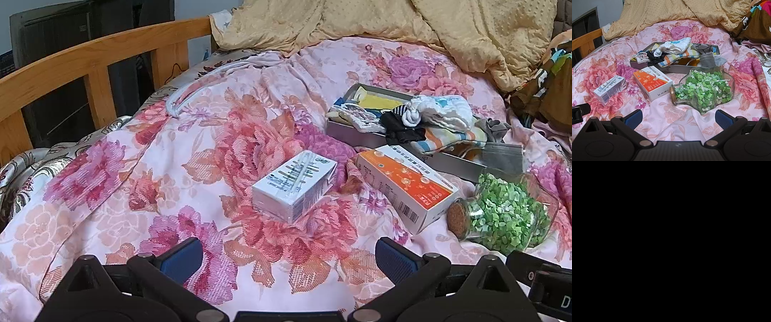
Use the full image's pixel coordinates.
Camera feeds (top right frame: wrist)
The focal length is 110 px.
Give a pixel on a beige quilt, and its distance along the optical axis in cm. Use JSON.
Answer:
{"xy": [685, 1], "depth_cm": 71.3}

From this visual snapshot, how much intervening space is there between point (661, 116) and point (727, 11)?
0.804m

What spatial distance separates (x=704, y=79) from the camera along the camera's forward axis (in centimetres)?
28.7

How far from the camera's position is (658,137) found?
0.214 metres

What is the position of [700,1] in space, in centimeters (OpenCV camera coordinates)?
(21.5, -61.6, 70.4)

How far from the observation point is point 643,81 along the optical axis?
0.319 meters

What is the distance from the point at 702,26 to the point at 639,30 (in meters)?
0.447

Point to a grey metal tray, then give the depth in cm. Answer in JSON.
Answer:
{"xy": [677, 69], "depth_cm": 38.5}

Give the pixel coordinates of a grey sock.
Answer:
(705, 53)

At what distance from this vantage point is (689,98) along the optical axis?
10.81 inches

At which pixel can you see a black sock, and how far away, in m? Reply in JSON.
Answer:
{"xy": [654, 58], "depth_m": 0.393}

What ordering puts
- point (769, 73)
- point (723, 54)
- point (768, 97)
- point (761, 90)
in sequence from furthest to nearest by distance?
point (723, 54), point (769, 73), point (761, 90), point (768, 97)

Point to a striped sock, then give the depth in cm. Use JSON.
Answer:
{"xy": [677, 57], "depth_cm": 35.6}

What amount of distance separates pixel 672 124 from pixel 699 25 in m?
0.641

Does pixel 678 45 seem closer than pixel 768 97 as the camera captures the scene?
No

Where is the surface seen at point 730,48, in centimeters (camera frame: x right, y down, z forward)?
(32.3, -17.8, 54.8)

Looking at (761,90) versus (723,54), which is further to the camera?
(723,54)

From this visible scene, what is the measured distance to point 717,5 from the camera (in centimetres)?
69.2

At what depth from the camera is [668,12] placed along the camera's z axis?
69.7cm

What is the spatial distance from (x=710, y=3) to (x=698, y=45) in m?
0.645

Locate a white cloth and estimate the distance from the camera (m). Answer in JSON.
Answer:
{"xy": [676, 47], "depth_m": 0.350}

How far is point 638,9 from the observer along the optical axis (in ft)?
2.810

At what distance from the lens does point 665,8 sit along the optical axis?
2.376ft
